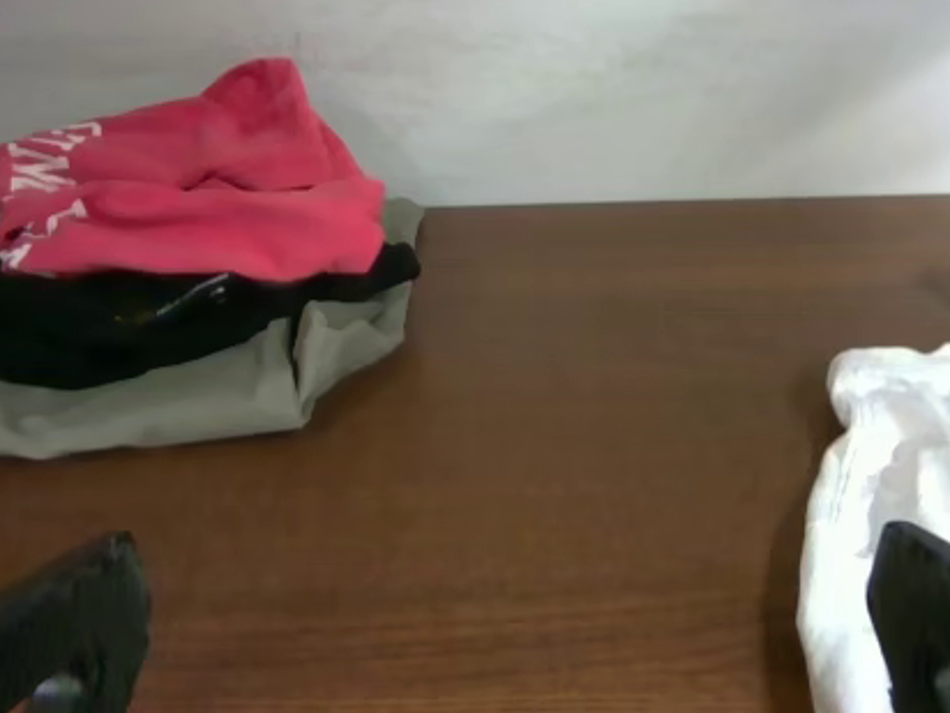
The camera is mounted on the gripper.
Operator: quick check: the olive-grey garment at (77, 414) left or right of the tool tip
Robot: Left.
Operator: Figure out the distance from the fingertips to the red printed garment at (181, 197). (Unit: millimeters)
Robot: 375 millimeters.
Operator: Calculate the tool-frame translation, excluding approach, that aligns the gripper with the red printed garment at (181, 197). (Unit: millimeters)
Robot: 184 millimeters to the left and 57 millimeters down.
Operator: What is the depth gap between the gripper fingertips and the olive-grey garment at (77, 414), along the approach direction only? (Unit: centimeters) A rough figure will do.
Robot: 24 centimeters.
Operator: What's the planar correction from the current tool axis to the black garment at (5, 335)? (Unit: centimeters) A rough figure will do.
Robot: 27 centimeters to the left and 11 centimeters down.
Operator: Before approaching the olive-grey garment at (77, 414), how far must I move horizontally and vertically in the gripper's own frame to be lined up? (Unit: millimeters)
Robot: 217 millimeters to the left and 141 millimeters down.
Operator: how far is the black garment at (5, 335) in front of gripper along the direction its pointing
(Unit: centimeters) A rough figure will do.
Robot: 27 centimeters.
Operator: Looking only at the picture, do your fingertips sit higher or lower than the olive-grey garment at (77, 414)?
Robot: Lower.
